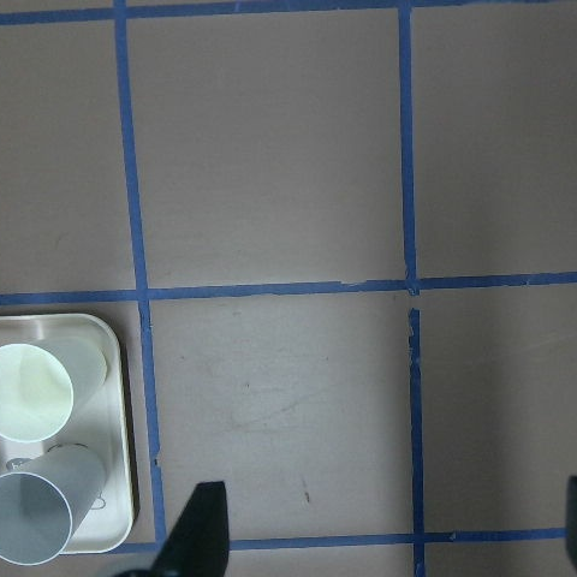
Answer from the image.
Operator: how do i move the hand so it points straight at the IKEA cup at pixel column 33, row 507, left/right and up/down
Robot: 276 millimetres left, 154 millimetres down
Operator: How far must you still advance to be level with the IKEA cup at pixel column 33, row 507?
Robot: 286 millimetres
